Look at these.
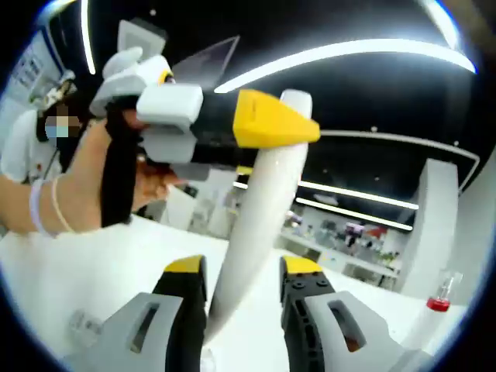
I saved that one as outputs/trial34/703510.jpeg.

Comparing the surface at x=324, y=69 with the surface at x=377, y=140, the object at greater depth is the surface at x=377, y=140.
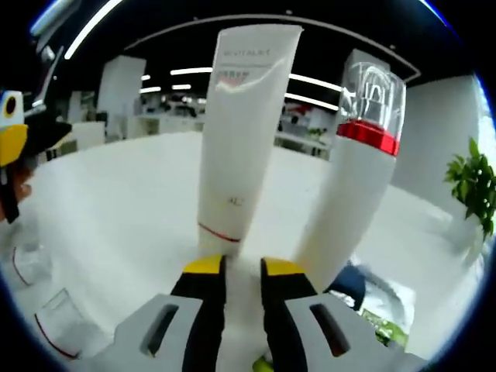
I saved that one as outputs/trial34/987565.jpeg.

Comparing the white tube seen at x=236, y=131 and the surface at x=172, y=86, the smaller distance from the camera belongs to the white tube seen at x=236, y=131.
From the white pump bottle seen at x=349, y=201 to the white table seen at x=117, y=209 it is 0.8 ft.
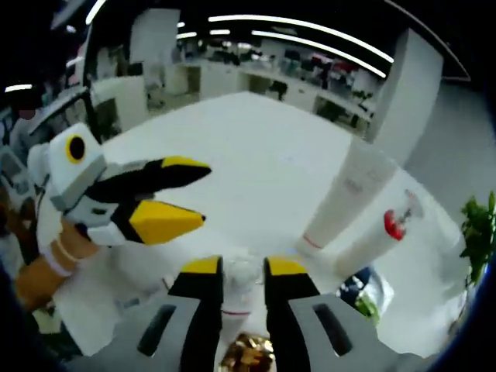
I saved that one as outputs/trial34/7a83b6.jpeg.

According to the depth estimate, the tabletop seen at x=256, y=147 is 1.5 ft from the camera.
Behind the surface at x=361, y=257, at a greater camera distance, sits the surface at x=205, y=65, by 6.9 ft.
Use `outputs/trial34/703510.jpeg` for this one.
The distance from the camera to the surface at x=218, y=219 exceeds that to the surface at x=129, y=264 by 11.0 ft.
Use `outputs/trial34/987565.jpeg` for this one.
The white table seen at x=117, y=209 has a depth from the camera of 0.5 ft.
